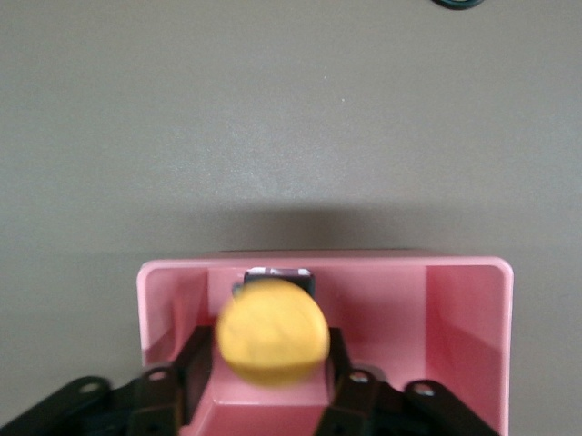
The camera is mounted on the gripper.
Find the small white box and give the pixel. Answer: This photo doesn't show any small white box.
Can you tell how far pixel (290, 373) is from the camera? Tell me briefly. Answer: About 5.1 inches from the camera.
At which pixel can you see the pink box, and how far away, in inches? Answer: (455, 309), 6.8 inches
